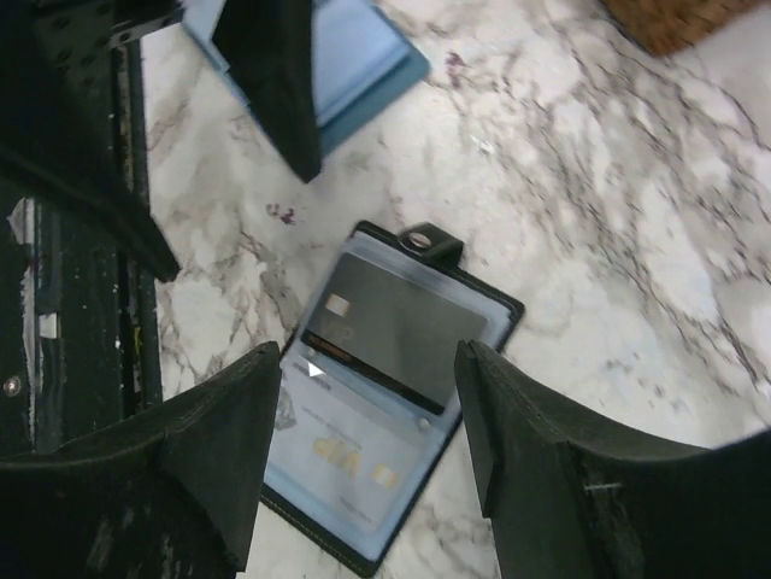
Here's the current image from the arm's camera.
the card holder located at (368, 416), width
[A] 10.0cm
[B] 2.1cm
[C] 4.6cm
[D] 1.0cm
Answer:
A
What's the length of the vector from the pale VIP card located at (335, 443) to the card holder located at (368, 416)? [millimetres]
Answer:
22mm
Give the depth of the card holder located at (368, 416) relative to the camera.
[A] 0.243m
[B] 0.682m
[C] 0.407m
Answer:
A
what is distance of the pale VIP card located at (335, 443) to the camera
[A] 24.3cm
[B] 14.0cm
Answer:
A
